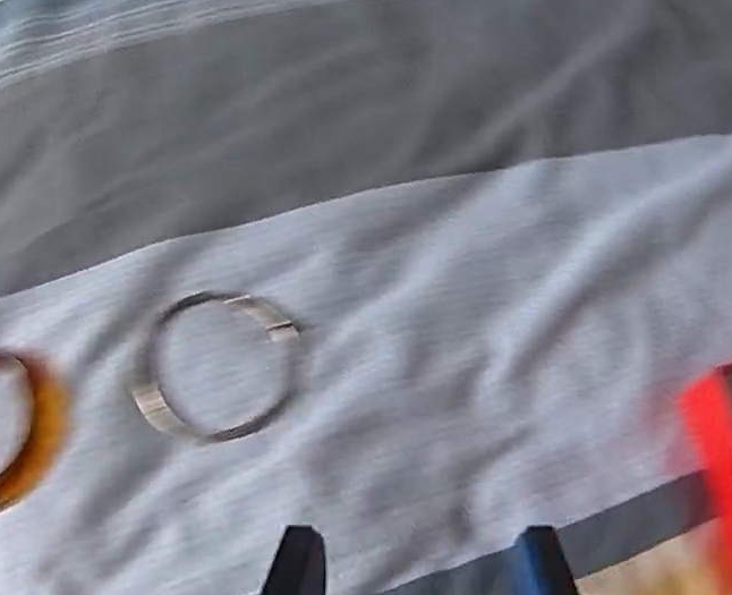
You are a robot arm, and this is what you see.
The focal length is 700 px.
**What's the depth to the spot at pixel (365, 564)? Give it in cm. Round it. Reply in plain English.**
The distance between the lens and the spot at pixel (365, 564) is 25 centimetres.

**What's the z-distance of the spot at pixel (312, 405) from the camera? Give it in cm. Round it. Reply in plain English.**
The camera is separated from the spot at pixel (312, 405) by 29 centimetres.

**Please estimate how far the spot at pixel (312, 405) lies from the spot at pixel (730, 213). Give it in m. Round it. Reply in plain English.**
The 3D distance between the spot at pixel (312, 405) and the spot at pixel (730, 213) comes to 0.25 metres.

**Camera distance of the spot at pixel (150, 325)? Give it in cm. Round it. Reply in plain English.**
The spot at pixel (150, 325) has a depth from the camera of 30 centimetres.

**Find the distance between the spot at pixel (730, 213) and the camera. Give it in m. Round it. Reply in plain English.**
The camera sees the spot at pixel (730, 213) at a depth of 0.34 metres.

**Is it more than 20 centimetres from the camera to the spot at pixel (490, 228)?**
yep

